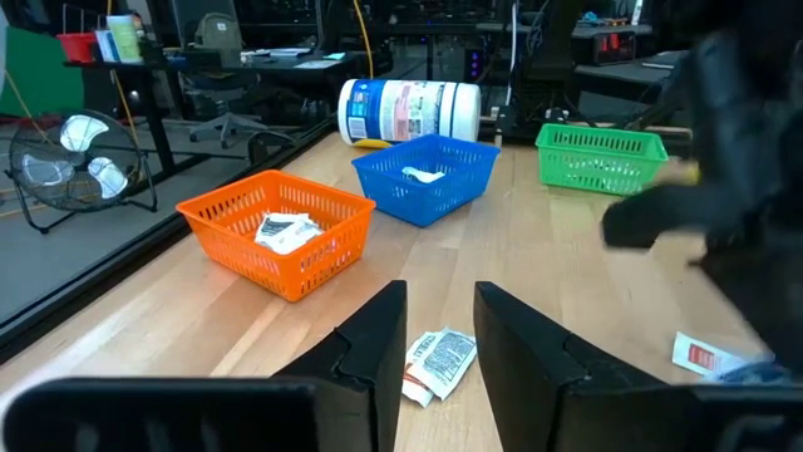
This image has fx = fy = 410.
Of the two objects, the orange bin at (223, 214) and the desk fan, the one with the shorter real length is the orange bin.
Vertical direction of the green bin at (595, 158) from the white packet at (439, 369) in the frame: up
the white packet is the destination; in depth from the camera, the green bin at (595, 158) goes closer
Measured against the green bin at (595, 158), the orange bin at (223, 214) falls to the left in the image.
Moving the orange bin at (223, 214) over to the white packet requires a horizontal shift in the frame to the right.
With the green bin at (595, 158) as reference, camera depth of the desk fan: farther.
depth from camera, the white packet vs the orange bin at (223, 214): closer
In order to be centred horizontally, the desk fan would have to be shifted to the right.
